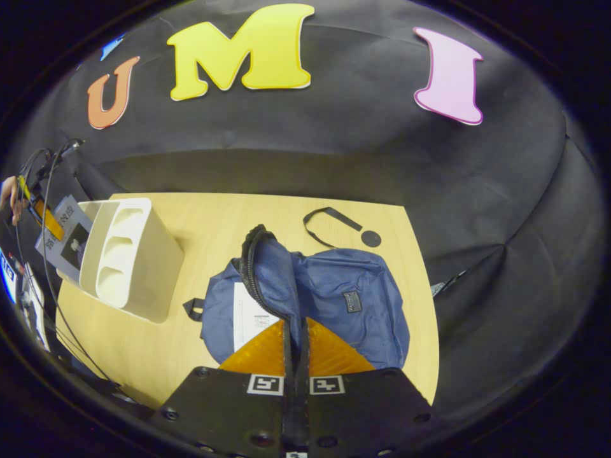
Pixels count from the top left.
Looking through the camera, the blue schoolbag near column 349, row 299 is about 38.0 centimeters away.
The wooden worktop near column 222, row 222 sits 55.5 centimeters from the camera.
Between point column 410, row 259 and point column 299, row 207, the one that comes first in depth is point column 410, row 259.
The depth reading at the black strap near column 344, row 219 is 58.7 centimeters.
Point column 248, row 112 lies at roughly 40.9 centimeters from the camera.
